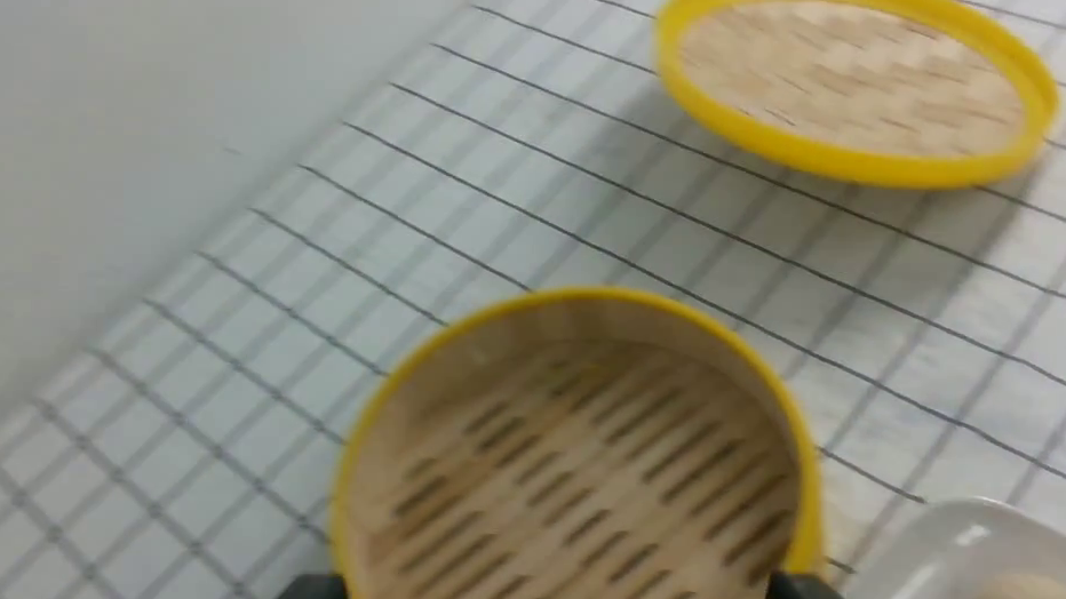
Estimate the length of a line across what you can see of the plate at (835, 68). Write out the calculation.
Actual size ~ 22.3 cm
Opposite edges: (657, 33), (1051, 121)
Size in the image = sqrt((1051 - 657)**2 + (121 - 33)**2) = 404 px
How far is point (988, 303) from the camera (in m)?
0.538
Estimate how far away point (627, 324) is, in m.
0.530
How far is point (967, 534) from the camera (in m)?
0.454
